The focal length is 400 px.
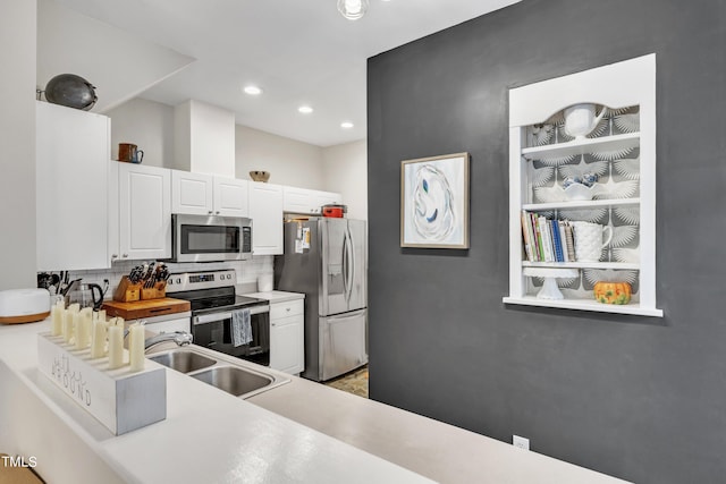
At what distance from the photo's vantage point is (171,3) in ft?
7.05

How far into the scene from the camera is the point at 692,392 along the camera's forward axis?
5.51 feet

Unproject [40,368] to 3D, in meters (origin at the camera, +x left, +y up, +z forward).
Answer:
(0.86, -0.34, 1.08)

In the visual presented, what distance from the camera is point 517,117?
210 centimetres

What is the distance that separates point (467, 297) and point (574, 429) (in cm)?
81

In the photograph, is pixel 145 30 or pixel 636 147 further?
pixel 145 30

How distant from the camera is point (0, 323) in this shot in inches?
62.9

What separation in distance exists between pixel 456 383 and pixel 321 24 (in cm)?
223

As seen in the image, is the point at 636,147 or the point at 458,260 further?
the point at 458,260

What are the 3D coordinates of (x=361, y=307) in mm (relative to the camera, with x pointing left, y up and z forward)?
(18, -710, 4355)

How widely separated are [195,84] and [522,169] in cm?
258

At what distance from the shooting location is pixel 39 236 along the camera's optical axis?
222 cm

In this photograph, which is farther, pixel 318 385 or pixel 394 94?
pixel 394 94

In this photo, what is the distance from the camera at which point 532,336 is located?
82.4 inches

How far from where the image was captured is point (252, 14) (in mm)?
2240

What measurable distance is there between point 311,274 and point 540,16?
2.85m

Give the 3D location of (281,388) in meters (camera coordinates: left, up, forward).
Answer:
(0.32, -0.58, 1.59)

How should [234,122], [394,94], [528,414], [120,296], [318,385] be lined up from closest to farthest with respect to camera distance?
[318,385] < [528,414] < [394,94] < [120,296] < [234,122]

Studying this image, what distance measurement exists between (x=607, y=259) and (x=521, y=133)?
2.49 feet

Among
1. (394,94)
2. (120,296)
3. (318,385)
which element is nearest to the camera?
(318,385)

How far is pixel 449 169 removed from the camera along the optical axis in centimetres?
235

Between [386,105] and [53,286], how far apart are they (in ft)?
8.52

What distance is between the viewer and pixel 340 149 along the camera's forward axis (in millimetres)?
5141
